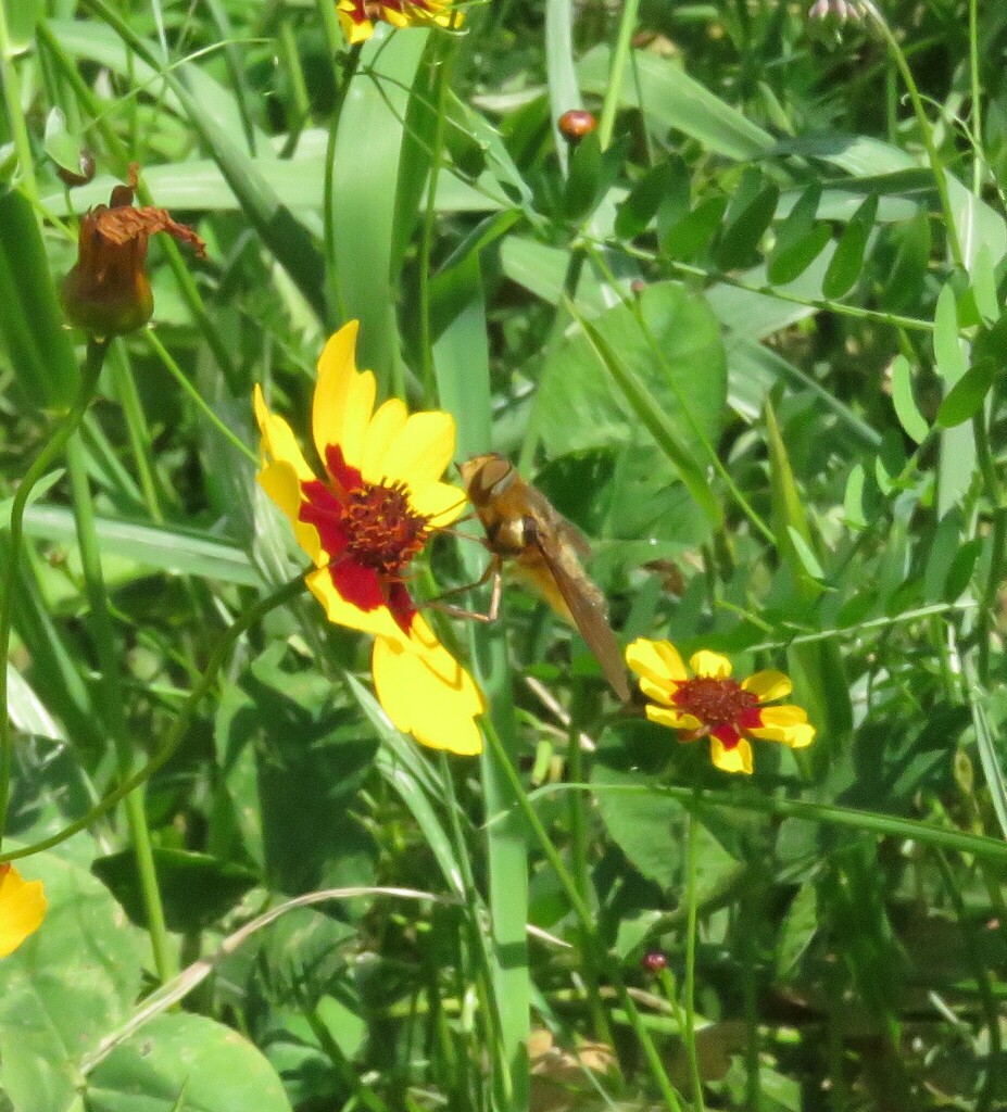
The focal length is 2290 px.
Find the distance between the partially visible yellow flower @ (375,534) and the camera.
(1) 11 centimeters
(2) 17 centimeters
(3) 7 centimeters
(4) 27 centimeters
2
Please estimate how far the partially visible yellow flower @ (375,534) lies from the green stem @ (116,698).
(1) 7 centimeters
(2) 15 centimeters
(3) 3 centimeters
3
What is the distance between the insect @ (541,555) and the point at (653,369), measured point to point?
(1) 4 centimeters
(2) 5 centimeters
1
